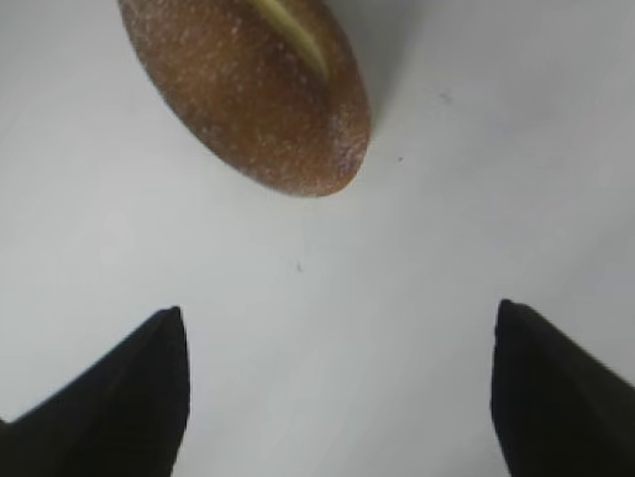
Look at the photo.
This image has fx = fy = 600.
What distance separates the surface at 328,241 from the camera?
The camera is 0.279 m from the surface at 328,241.
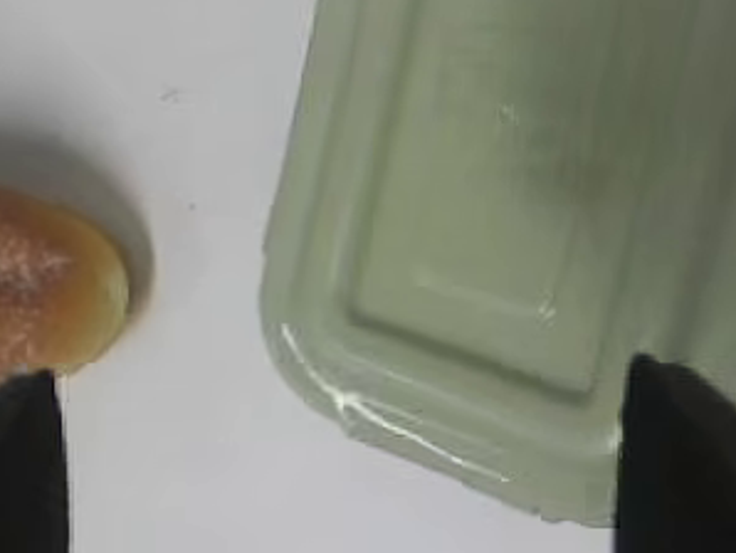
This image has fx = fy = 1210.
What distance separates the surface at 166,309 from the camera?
The camera is 0.339 m from the surface at 166,309.
